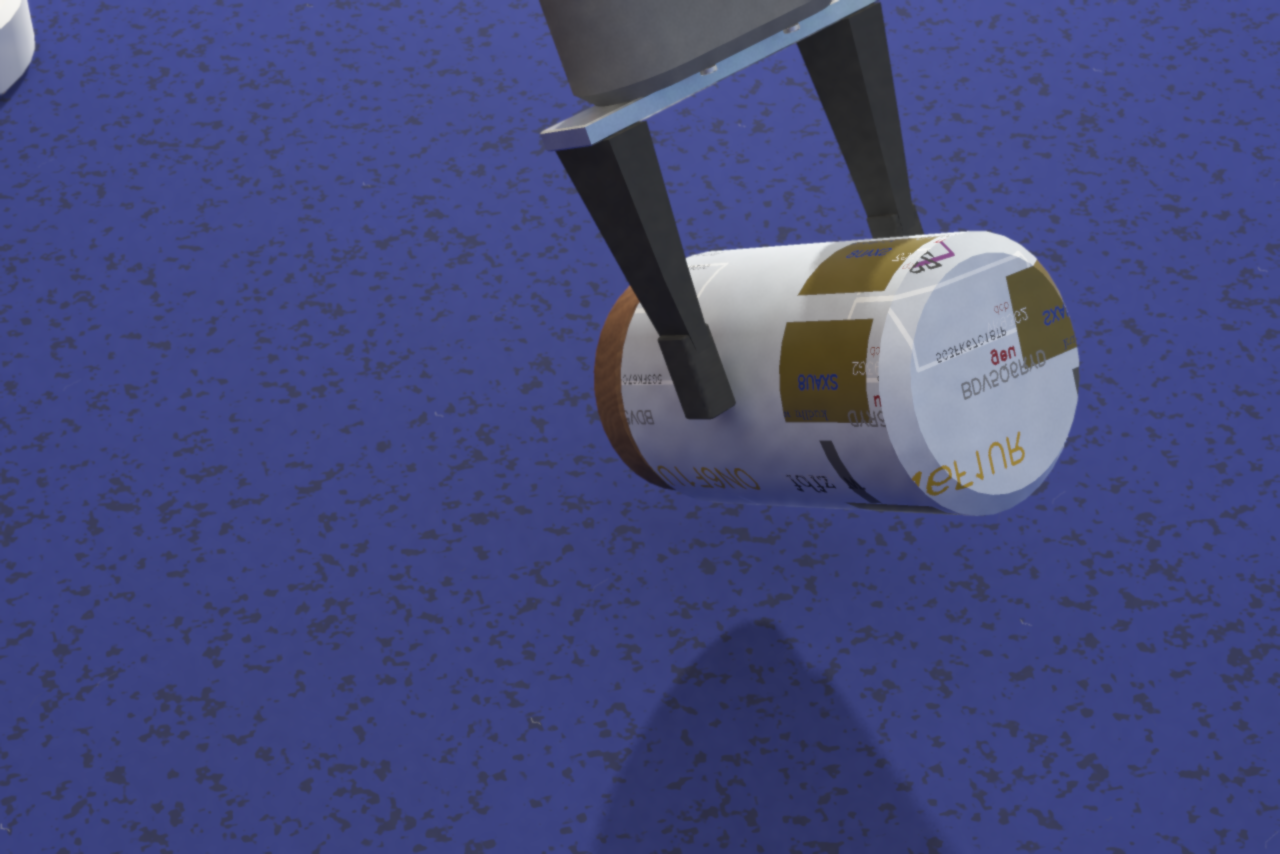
[INFO] the point at (203, 532) → the jar at (856, 377) length: 260 mm
[INFO] estimated 3D distance, the point at (1246, 323) to the point at (1257, 164): 112 mm
[INFO] further back: the point at (203, 532) or the jar at (856, 377): the point at (203, 532)
[INFO] est. distance the point at (854, 177) to the point at (1001, 367): 97 mm
[INFO] additional distance the point at (1257, 164) beyond the point at (854, 177): 235 mm
[INFO] depth at the point at (764, 453): 686 mm
